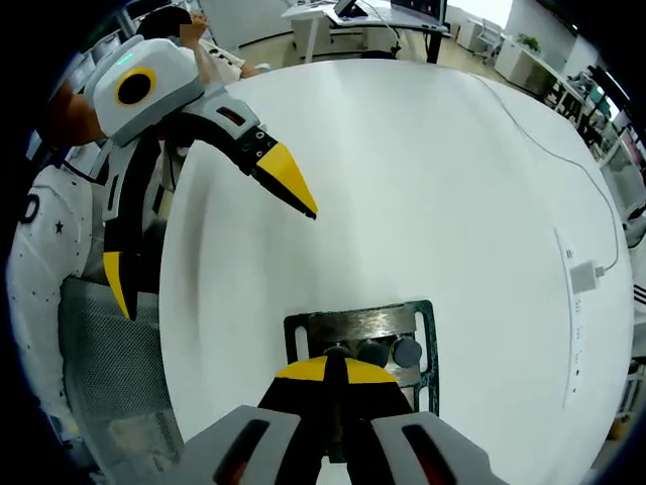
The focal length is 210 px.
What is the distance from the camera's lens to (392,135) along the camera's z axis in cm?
24.3

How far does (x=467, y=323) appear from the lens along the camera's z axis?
0.177 metres

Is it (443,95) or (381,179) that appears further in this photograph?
(443,95)

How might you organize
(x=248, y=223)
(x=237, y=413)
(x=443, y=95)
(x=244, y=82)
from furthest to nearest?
1. (x=244, y=82)
2. (x=443, y=95)
3. (x=248, y=223)
4. (x=237, y=413)

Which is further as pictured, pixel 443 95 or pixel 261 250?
pixel 443 95

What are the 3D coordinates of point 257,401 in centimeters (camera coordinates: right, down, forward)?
(-7.6, 14.7, 17.2)

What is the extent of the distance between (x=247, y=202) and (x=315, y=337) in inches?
6.78

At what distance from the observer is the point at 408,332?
14.4 centimetres

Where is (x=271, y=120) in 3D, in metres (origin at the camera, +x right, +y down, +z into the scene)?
(-0.094, -0.208, 0.270)

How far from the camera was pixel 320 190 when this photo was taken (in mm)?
227

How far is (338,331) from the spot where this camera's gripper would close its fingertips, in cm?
2.2

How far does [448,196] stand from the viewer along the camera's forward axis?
0.701 ft

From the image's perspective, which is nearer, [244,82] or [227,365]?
[227,365]

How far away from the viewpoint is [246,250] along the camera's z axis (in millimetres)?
215

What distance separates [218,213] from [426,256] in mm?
240

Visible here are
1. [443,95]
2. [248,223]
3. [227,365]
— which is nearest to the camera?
[227,365]

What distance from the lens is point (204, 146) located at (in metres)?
0.273

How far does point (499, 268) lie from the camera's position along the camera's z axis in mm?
187

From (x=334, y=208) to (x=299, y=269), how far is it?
72 millimetres

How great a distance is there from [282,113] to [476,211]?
30.7 centimetres

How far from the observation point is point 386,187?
8.74 inches

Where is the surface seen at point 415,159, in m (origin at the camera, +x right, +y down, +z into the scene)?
(0.101, -0.120, 0.230)

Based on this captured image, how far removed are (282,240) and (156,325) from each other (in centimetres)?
22.2

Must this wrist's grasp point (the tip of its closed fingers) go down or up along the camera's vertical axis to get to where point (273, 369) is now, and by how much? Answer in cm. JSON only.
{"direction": "down", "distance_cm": 4.7}

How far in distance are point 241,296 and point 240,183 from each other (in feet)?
0.458

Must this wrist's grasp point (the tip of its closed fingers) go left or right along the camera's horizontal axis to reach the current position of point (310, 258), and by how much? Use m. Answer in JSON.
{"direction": "left", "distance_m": 0.026}

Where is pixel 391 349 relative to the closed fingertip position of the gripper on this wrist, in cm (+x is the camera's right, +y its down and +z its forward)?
(3.5, 0.0, 0.6)
